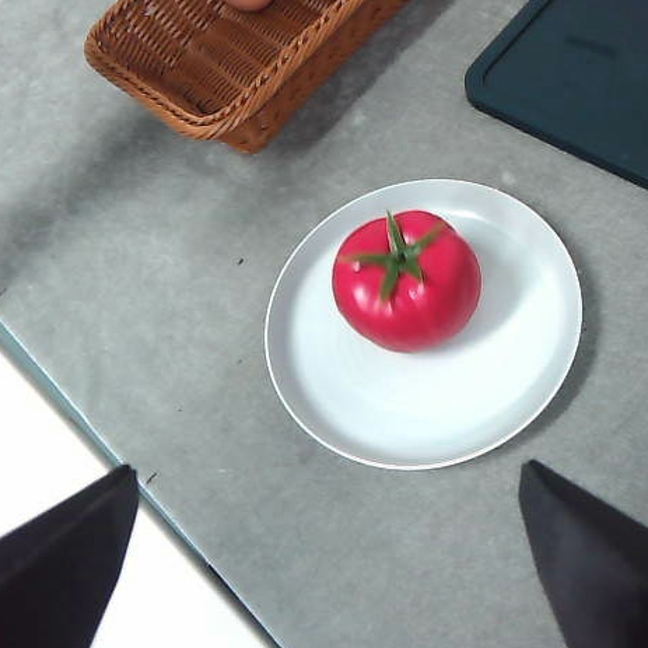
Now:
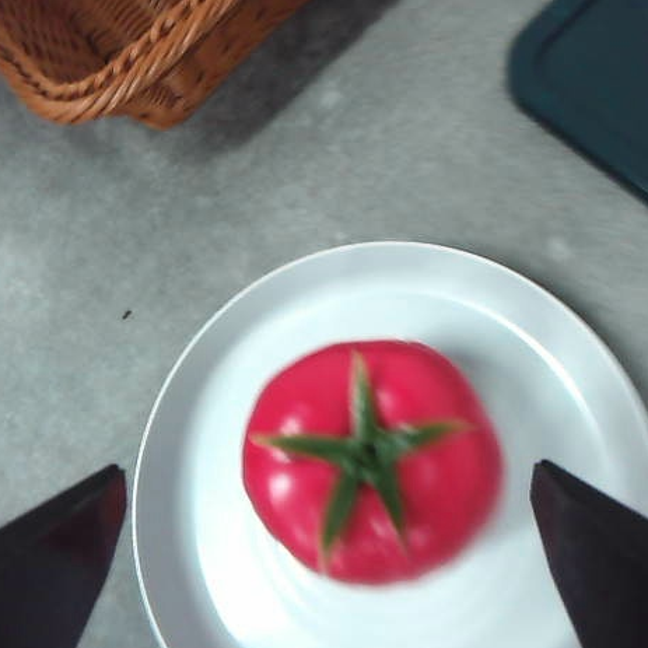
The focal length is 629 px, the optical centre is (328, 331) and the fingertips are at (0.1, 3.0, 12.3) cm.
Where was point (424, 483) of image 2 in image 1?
[433, 265]
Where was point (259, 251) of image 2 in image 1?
[323, 210]
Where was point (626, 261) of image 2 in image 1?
[547, 177]
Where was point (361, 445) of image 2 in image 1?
[397, 254]
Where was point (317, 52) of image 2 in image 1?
[347, 95]
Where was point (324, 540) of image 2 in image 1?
[381, 300]
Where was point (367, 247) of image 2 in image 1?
[393, 188]
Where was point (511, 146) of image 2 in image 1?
[473, 128]
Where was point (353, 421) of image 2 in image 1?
[394, 242]
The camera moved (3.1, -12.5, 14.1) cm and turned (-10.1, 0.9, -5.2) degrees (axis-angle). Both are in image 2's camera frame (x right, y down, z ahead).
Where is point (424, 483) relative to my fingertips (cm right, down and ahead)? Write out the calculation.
In image 1: (433, 265)
Lens distortion: small
Corrected for the turn = (433, 265) rotated by (10.1, -0.9, 5.2) degrees = (437, 160)
Disparity in y = 160 − 483 = -323 px
Pixels from centre = 160 − 331 = -171 px
Depth = (focal length × move down − pixels from centre × move ahead) ÷ disparity = (629 × (-12.5) − (-171) × 14.1) ÷ (-323) = (-7862.5 − (-2411.1)) ÷ (-323) = -5451.4 ÷ (-323) = 16.9 cm
Right of the camera = (x − centre x) × depth ÷ focal length = (424 − 328) × 16.9 ÷ 629 = 2.6 cm
Down from the camera = (y − centre y) × depth ÷ focal length = (483 − 331) × 16.9 ÷ 629 = 4.1 cm
From the fingertips = (right, down, depth) − fingertips = (2.6, 4.1, 16.9) − (0.1, 3.0, 12.3) = (2.5, 1.1, 4.6) cm
If I closed now, would that point be between the fingertips? no
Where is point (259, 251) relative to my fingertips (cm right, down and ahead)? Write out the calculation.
In image 1: (323, 210)
Lens distortion: small
Corrected for the turn = (323, 210) rotated by (10.1, -0.9, 5.2) degrees = (329, 89)
Disparity in y = 89 − 251 = -162 px
Pixels from centre = 89 − 331 = -242 px
Depth = (focal length × move down − pixels from centre × move ahead) ÷ disparity = (629 × (-12.5) − (-242) × 14.1) ÷ (-162) = (-7862.5 − (-3412.2)) ÷ (-162) = -4450.3 ÷ (-162) = 27.5 cm
Right of the camera = (x − centre x) × depth ÷ focal length = (259 − 328) × 27.5 ÷ 629 = -3.0 cm
Down from the camera = (y − centre y) × depth ÷ focal length = (251 − 331) × 27.5 ÷ 629 = -3.5 cm
From the fingertips = (right, down, depth) − fingertips = (-3.0, -3.5, 27.5) − (0.1, 3.0, 12.3) = (-3.1, -6.5, 15.2) cm
If I closed now, would that point be between the fingertips? no
